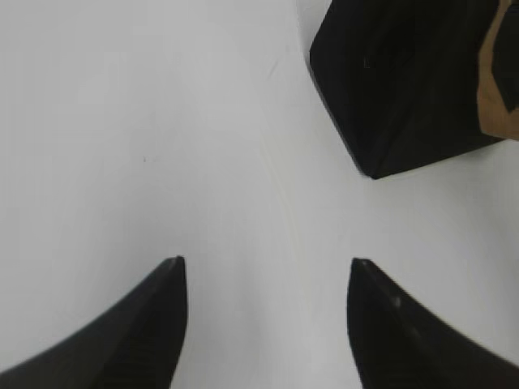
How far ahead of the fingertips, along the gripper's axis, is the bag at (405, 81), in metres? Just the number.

0.198

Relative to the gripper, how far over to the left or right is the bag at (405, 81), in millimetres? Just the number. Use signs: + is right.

+103

